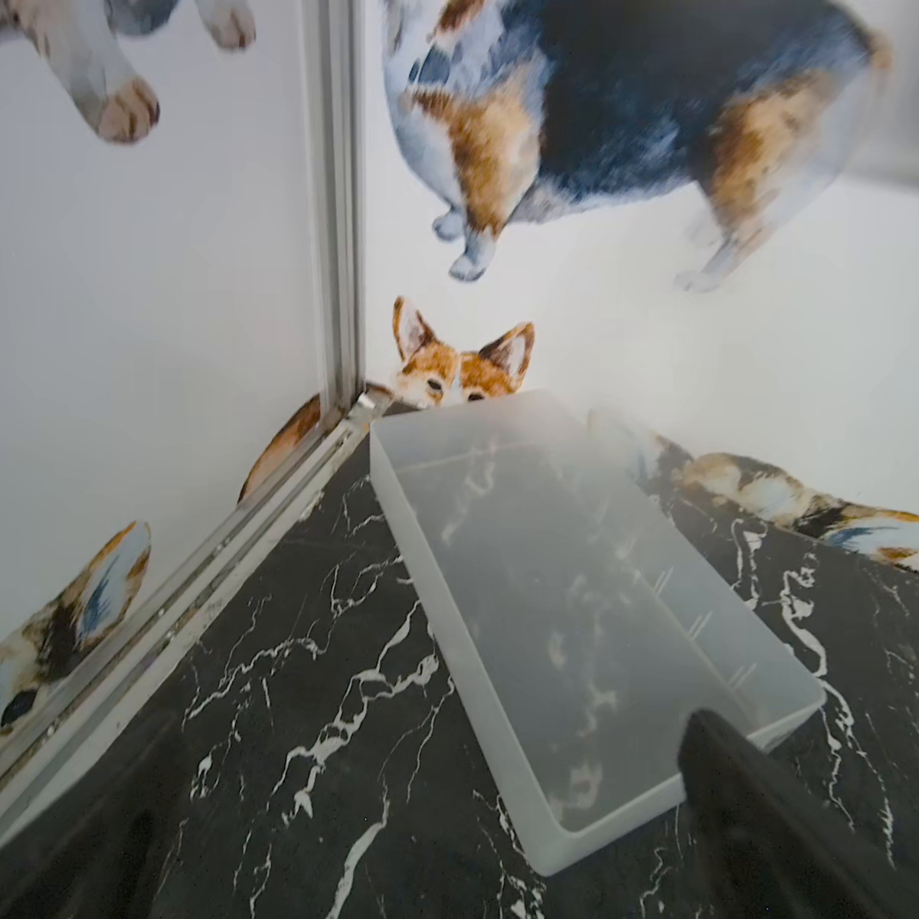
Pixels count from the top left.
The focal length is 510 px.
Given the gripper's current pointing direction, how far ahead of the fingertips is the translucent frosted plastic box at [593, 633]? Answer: 0.196 metres
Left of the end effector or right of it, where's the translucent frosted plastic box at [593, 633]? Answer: Right
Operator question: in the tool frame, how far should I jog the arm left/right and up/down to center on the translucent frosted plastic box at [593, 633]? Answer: 0.106 metres to the right / 0.174 metres down
